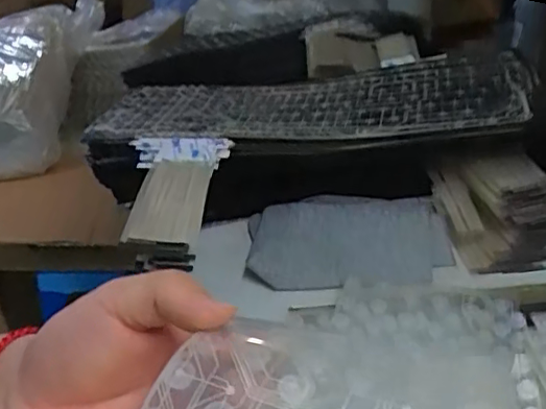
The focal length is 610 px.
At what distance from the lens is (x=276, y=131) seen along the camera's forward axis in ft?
1.660

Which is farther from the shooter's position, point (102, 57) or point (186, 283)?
point (102, 57)

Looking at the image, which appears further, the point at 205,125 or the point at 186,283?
the point at 205,125

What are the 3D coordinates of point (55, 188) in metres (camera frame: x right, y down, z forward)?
(-0.338, -0.025, 0.968)

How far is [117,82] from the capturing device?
1.104 metres

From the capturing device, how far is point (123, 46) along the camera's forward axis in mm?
1101

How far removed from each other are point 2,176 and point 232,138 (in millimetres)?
599

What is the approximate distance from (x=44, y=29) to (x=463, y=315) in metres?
0.955

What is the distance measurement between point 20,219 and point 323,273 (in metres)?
0.663

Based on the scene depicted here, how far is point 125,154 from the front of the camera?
51.5 cm

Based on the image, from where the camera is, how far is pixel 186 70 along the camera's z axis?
926 millimetres

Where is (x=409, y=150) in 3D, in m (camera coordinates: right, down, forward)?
(0.110, -0.043, 0.490)

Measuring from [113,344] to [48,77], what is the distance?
35.64 inches

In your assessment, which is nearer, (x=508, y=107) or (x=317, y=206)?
(x=508, y=107)

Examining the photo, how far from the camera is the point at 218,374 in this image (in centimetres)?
21.6

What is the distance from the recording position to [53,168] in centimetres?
98.9

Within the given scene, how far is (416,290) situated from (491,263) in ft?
0.249

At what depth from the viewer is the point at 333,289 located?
1.506 feet

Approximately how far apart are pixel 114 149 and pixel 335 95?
20.1cm

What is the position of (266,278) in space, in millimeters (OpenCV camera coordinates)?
(-5, 56, 468)

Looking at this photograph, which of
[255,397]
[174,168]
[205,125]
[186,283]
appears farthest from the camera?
[205,125]

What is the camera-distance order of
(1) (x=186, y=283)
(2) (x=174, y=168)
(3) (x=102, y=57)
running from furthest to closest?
(3) (x=102, y=57) → (2) (x=174, y=168) → (1) (x=186, y=283)

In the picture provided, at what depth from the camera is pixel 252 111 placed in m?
0.540
